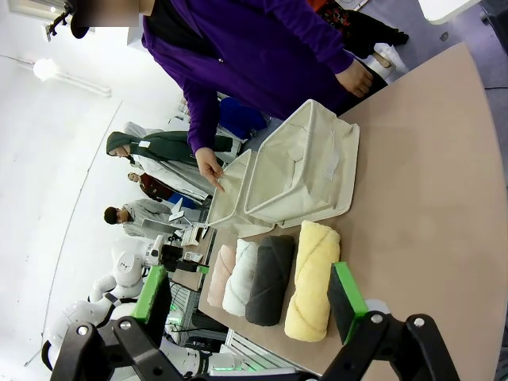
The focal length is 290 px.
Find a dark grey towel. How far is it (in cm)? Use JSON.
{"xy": [263, 309], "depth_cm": 61.5}
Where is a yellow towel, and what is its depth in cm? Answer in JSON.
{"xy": [307, 315], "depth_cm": 46.5}
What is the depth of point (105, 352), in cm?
8.6
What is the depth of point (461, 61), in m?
0.38
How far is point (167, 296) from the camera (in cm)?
13.1
